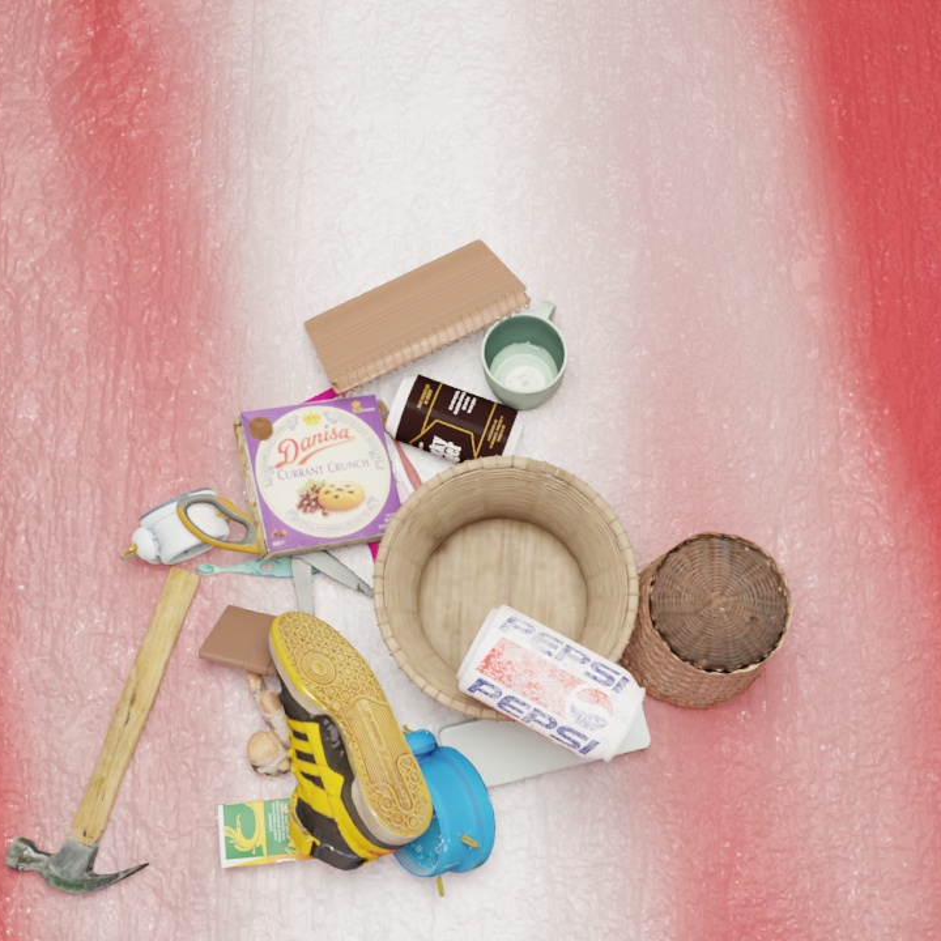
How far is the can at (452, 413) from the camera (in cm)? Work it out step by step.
Edges: (391, 404), (512, 446)
Real size across the line of sight ≈ 13.0 cm
Size in pixels = √((512 - 391)² + (446 - 404)²) = 128 px
Focal length ≈ 1200 px
Depth = focal length × real size / size in pixels = 1200 × 13.0 / 128 = 121.9 cm
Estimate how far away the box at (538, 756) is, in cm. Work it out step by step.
Edges: (438, 743), (649, 732)
Real size across the line of sight ≈ 20.3 cm
Size in pixels = √((649 - 438)² + (743 - 732)²) = 211 px
Depth = focal length × real size / size in pixels = 1200 × 20.3 / 211 = 115.5 cm
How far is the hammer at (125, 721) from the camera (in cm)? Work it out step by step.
Edges: (192, 571), (18, 871)
Real size across the line of sight ≈ 34.8 cm
Size in pixels = √((192 - 18)² + (871 - 571)²) = 347 px
Depth = focal length × real size / size in pixels = 1200 × 34.8 / 347 = 120.3 cm
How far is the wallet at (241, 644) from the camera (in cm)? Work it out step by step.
Edges: (198, 652), (271, 653)
Real size across the line of sight ≈ 7.2 cm
Size in pixels = √((271 - 198)² + (653 - 652)²) = 73 px
Depth = focal length × real size / size in pixels = 1200 × 7.2 / 73 = 118.4 cm
